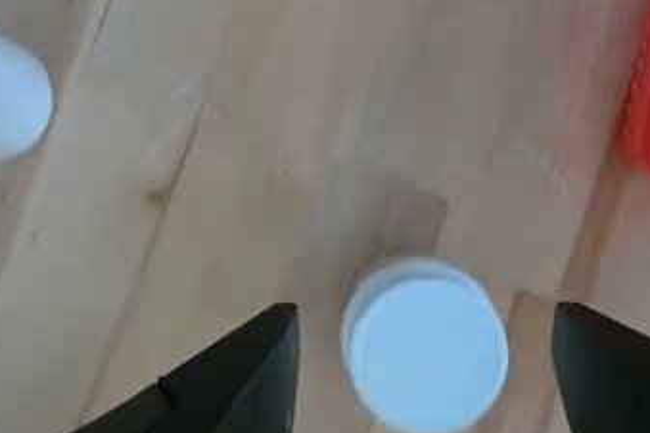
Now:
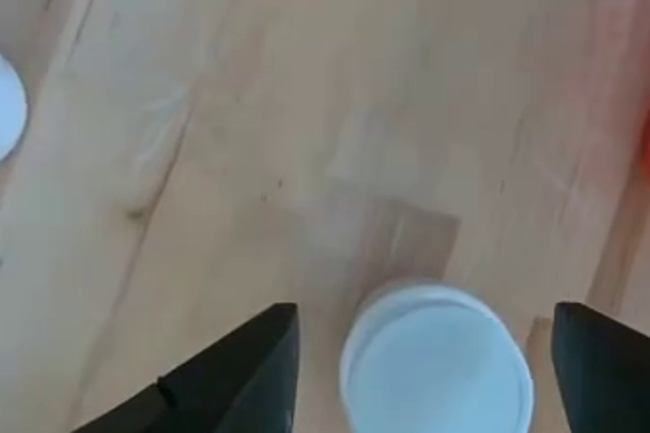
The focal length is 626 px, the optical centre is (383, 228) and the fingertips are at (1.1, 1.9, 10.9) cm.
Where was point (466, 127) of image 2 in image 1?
[456, 114]
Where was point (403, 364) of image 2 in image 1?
[398, 326]
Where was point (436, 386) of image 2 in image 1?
[426, 345]
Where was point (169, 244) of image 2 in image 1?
[186, 226]
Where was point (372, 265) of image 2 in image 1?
[370, 237]
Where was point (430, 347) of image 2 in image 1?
[421, 312]
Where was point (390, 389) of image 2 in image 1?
[387, 351]
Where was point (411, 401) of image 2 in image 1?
[404, 357]
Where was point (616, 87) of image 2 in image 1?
[593, 78]
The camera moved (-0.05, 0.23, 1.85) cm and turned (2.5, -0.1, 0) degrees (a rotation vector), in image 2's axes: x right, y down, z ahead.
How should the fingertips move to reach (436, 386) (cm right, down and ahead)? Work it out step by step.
Match in image 1: (426, 345)
Lens distortion: small, but the shift is too small to rely on once the turn is undone
Depth by eye ≈ 11.5 cm
Right of the camera = (x − centre x) × depth / focal length = (436 − 383) × 11.5 / 626 = 1.0 cm
Down from the camera = (y − centre y) × depth / focal length = (386 − 228) × 11.5 / 626 = 2.9 cm
Offset = (right, down, depth) − fingertips = (1.0, 2.9, 11.5) − (1.1, 1.9, 10.9) = (-0.1, 1.0, 0.6) cm
Between the fingers? maybe
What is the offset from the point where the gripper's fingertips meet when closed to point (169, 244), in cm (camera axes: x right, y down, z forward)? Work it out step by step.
Match in image 1: (186, 226)
Lens distortion: small
Corrected for the turn = (186, 226) rotated by (-2.5, 0.1, 0) degrees = (187, 253)
Parallax in x = 187 − 169 = 18 px
Pixels from centre = 187 − 383 = -196 px
Depth = (focal length × move right − pixels from centre × move ahead) / parallax = (626 × (-0.05) − (-196) × 1.85) / 18 = (-31.3 − (-362.6)) / 18 = 331.3 / 18 = 18.4 cm
Right of the camera = (x − centre x) × depth / focal length = (169 − 383) × 18.4 / 626 = -6.3 cm
Down from the camera = (y − centre y) × depth / focal length = (244 − 228) × 18.4 / 626 = 0.5 cm
Offset = (right, down, depth) − fingertips = (-6.3, 0.5, 18.4) − (1.1, 1.9, 10.9) = (-7.4, -1.4, 7.5) cm
Between the fingers? no
